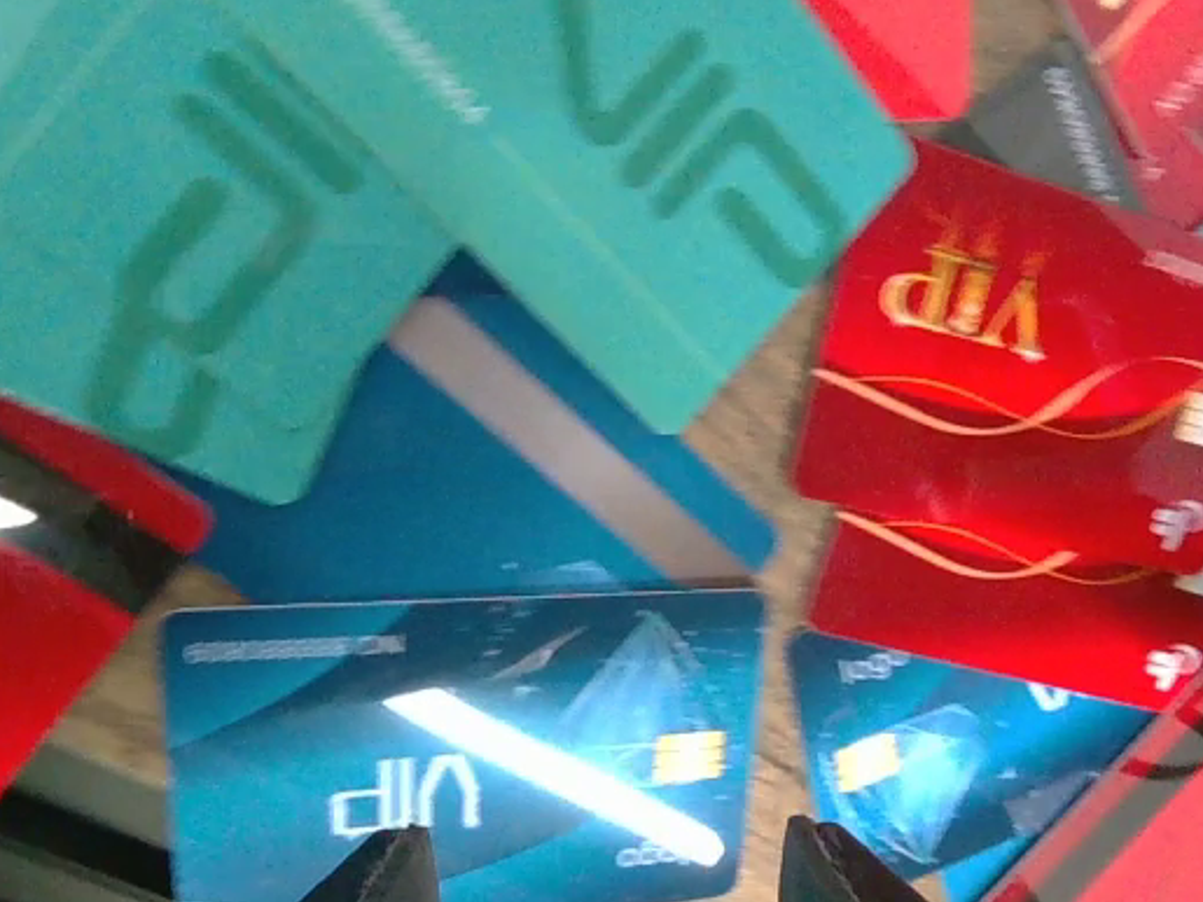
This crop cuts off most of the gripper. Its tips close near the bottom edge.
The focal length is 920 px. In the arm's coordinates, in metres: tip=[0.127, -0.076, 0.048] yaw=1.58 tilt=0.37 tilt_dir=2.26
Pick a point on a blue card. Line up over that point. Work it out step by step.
Blue card: pixel (561, 734)
Where the gripper would land: (527, 725)
Gap right in the image ≈ 0.005 m
Gap up in the image ≈ -0.002 m
Image right, in the arm's axes = (cos(yaw), sin(yaw)) = (cos(1.58), sin(1.58)) = (-0.009, 1.000)
Image up, in the arm's axes = (-sin(yaw), cos(yaw)) = (-1.000, -0.009)
Move = gap right · image right + gap up · image up = 0.005 · (-0.009, 1.000) + (-0.002) · (-1.000, -0.009) = (0.002, 0.005) m
Goal = tip + move = (0.127, -0.076) + (0.002, 0.005) = (0.129, -0.071) m
Length of the move = √(0.002² + 0.005²) = 0.005 m
Lined up before moving (within 0.02 m)? 0.005 < 0.02, so yes
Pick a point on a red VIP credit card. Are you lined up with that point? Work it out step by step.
Red VIP credit card: pixel (1033, 340)
Where the gripper would land: (527, 725)
Gap right in the image ≈ 0.082 m
Gap up in the image ≈ 0.055 m
Image right, in the arm's axes = (cos(yaw), sin(yaw)) = (cos(1.58), sin(1.58)) = (-0.009, 1.000)
Image up, in the arm's axes = (-sin(yaw), cos(yaw)) = (-1.000, -0.009)
Move = gap right · image right + gap up · image up = 0.082 · (-0.009, 1.000) + 0.055 · (-1.000, -0.009) = (-0.056, 0.082) m
Goal = tip + move = (0.127, -0.076) + (-0.056, 0.082) = (0.071, 0.006) m
Length of the move = √((-0.056)² + 0.082²) = 0.099 m
Lined up (within 0.02 m)? 0.099 ≥ 0.02, so no
